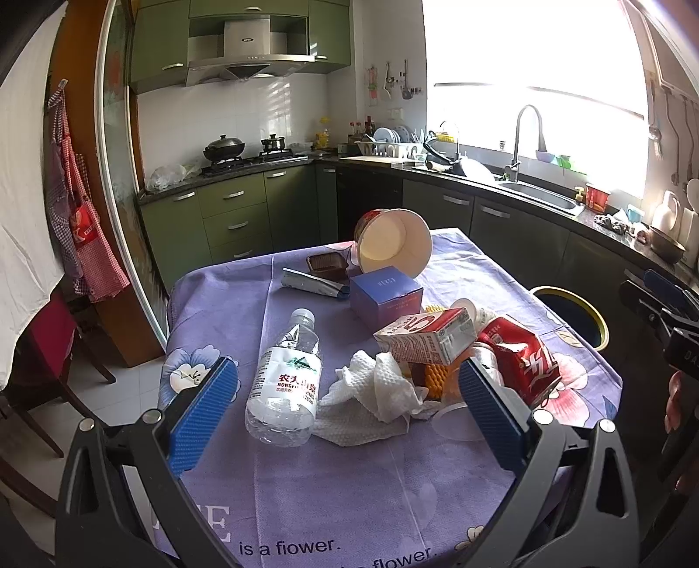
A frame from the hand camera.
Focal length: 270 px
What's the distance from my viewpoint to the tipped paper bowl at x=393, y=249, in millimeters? 456 mm
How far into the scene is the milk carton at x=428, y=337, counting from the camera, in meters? 0.240 m
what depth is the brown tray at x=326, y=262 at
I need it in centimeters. 50.0 cm
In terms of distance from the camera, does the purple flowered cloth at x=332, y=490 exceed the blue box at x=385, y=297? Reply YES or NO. NO
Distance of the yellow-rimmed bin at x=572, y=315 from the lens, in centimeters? 49.4 cm
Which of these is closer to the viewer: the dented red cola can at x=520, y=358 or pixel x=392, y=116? the dented red cola can at x=520, y=358
